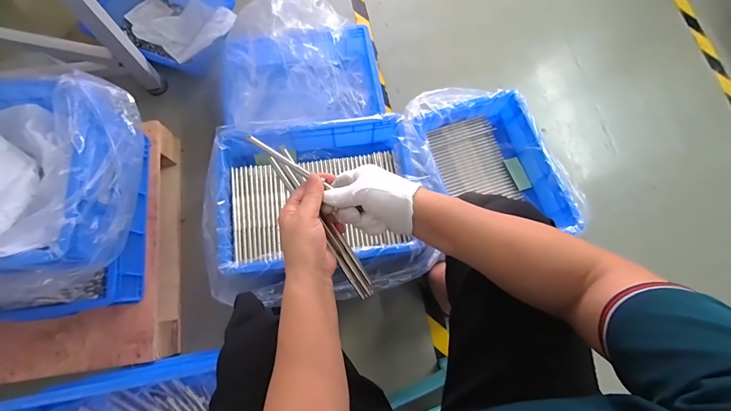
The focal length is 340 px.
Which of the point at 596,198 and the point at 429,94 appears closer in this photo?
the point at 429,94

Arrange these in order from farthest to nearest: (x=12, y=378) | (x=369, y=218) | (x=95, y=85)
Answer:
(x=12, y=378)
(x=95, y=85)
(x=369, y=218)

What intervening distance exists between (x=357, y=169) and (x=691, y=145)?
1197 mm

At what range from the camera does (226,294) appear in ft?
2.252

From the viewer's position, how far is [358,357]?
79.7cm

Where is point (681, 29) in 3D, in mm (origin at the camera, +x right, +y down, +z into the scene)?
(1026, -571, 1109)

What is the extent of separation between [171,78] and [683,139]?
1.526 meters

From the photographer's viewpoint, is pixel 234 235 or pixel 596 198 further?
pixel 596 198

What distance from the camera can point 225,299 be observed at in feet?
2.260

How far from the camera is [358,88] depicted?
0.916 metres

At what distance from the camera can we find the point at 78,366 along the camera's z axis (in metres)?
0.706

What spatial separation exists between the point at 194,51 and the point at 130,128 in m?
0.397

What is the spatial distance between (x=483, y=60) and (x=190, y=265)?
3.742 feet

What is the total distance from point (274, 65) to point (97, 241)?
479 mm

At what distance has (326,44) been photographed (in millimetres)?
885

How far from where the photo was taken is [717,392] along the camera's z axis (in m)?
0.209

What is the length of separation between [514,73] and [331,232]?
0.960m

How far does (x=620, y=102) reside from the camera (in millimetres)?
992

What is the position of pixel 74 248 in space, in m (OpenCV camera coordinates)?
(-0.435, 0.065, 0.511)

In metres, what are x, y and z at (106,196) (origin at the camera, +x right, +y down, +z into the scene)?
(-0.444, -0.015, 0.585)

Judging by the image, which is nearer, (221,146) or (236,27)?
(221,146)

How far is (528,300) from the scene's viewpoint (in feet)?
1.274

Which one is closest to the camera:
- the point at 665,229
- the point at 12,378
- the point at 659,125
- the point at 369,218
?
the point at 369,218
